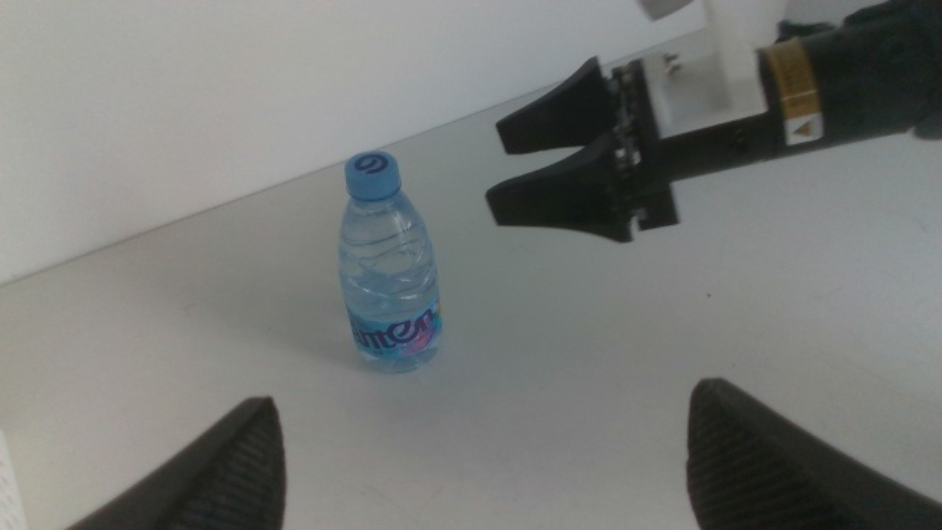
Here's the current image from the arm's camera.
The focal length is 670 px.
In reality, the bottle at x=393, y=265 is 61 mm wide.
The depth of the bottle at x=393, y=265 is 413 mm.
